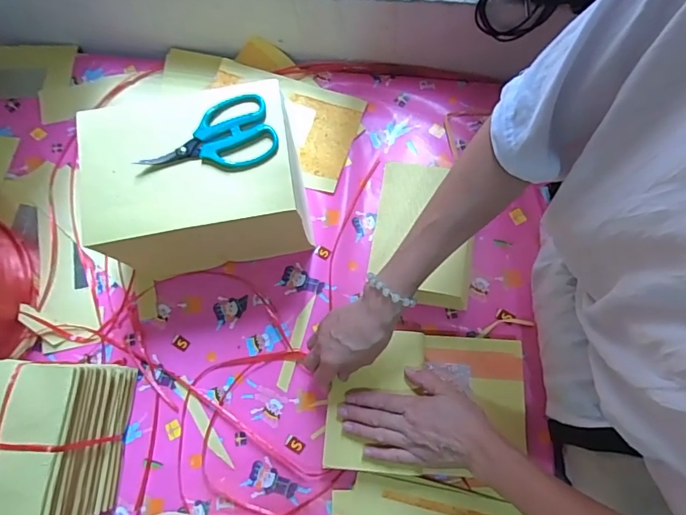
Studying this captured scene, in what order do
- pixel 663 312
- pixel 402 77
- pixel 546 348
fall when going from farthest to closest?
pixel 402 77 → pixel 546 348 → pixel 663 312

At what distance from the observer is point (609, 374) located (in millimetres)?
344

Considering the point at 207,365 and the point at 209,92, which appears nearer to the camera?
the point at 209,92

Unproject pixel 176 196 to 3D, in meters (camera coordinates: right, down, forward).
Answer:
(-0.180, -0.065, 0.491)

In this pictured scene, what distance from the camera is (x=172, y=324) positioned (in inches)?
24.14

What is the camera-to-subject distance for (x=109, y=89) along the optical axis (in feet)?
2.371

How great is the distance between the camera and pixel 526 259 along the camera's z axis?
0.613 m

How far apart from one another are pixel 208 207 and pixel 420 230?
8.88 inches

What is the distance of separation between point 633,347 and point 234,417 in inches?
17.59

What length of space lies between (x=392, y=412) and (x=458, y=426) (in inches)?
2.91

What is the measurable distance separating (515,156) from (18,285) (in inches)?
25.52

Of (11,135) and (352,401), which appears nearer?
(352,401)

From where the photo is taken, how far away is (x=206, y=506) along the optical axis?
1.784ft

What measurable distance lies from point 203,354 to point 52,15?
1.881 ft

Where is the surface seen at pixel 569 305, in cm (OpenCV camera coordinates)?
(22.1, 4.6, 44.5)

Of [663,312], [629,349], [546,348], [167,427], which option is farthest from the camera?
[167,427]

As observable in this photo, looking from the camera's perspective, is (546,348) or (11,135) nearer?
(546,348)

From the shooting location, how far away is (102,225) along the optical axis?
486 millimetres

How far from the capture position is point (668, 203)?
0.240 m

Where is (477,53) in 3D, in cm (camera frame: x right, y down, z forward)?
(19.2, -29.1, 64.8)

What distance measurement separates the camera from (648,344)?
11.08 inches

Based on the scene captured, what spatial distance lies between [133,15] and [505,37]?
53.5 cm

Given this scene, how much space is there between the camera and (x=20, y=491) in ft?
1.409
